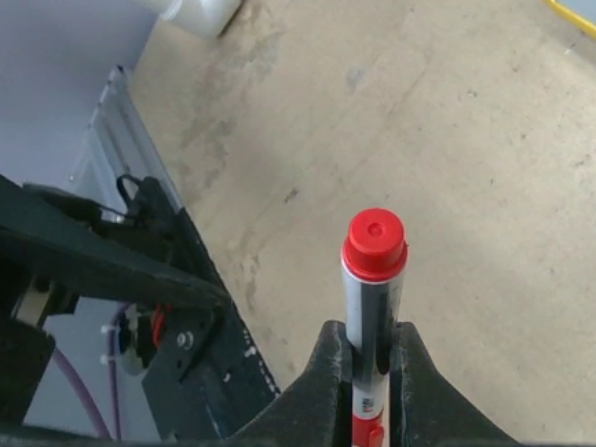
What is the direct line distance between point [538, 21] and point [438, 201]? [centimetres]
~10.0 centimetres

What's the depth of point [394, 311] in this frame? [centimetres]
Point [394, 311] sits about 11.1 centimetres away.

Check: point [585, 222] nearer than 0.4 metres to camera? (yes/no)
Yes

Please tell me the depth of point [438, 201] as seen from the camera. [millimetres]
Its depth is about 310 millimetres.

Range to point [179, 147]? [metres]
Roughly 0.561 metres.

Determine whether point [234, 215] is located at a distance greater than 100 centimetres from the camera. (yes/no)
No

